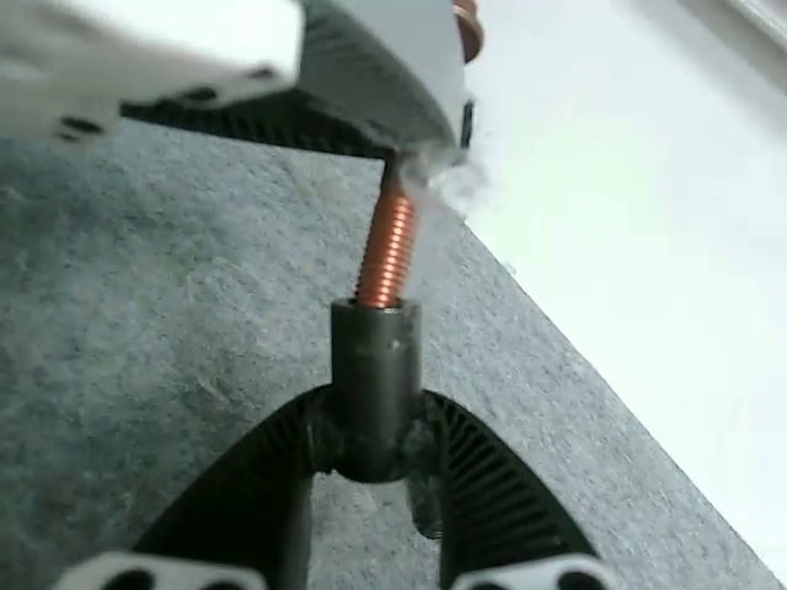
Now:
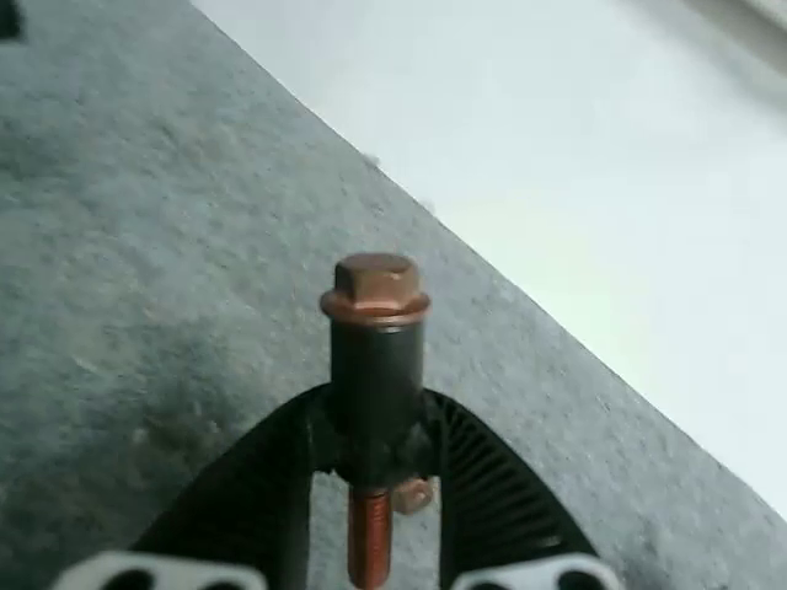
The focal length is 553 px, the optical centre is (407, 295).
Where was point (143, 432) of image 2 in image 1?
hidden
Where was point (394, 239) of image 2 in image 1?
[476, 297]
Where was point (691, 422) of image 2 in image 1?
[755, 533]
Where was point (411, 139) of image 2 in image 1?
[503, 202]
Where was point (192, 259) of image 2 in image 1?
[298, 293]
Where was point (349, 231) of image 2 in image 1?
[436, 284]
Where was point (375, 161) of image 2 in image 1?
[464, 217]
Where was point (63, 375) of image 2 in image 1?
[182, 388]
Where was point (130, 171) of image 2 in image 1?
[254, 203]
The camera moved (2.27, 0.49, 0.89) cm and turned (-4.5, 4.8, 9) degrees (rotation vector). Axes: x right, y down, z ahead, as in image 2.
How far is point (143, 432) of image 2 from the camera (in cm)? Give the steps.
Match in image 1: hidden, so can't triangulate
Depth ≈ 18.4 cm
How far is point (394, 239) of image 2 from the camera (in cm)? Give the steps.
Match in image 1: (476, 297)
Lens distortion: small
Corrected for the turn = (476, 297) rotated by (4.5, -4.8, -9) degrees = (426, 247)
Disparity in x = 426 − 394 = 32 px
Pixels from centre = 426 − 407 = 19 px
Depth = (focal length × move right − pixels from centre × move ahead) / disparity = (553 × 2.27 − 19 × 0.89) / 32 = (1255.31 − 16.91) / 32 = 1238.4 / 32 = 38.7 cm
